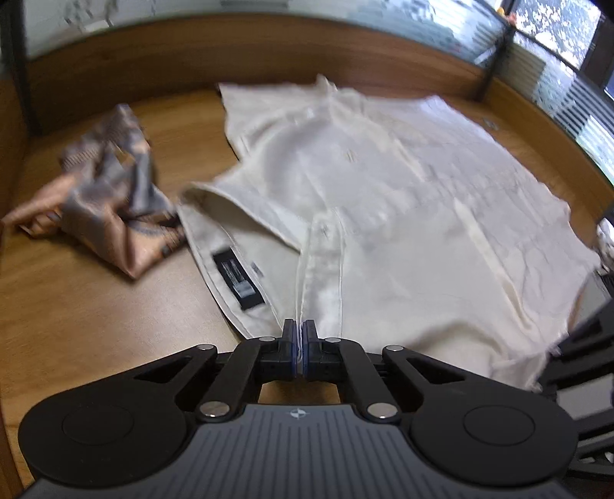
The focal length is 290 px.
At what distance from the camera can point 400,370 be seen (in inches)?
2.93

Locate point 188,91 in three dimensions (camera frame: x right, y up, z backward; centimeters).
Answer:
(-17.7, 25.5, -37.2)

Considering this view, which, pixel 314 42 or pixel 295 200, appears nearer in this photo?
pixel 295 200

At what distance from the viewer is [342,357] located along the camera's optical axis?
0.086 meters

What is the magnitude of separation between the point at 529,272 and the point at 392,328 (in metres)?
0.236

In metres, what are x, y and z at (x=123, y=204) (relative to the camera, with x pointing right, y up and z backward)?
(-0.138, 0.038, -0.189)

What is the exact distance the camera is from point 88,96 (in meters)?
0.280

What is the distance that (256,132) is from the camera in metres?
0.299

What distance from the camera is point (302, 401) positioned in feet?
0.520

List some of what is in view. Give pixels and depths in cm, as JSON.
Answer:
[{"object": "wooden desk", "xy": [96, 326], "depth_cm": 15.7}]

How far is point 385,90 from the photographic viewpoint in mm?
526

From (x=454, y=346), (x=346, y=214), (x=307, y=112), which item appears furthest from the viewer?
(x=307, y=112)

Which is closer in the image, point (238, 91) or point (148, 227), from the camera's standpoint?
point (148, 227)

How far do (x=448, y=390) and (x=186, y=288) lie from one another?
17.7 centimetres

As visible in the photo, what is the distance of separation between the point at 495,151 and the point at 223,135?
0.553 m

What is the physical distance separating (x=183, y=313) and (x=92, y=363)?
77 mm

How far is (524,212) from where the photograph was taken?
35.9 cm

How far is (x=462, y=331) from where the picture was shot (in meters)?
0.203
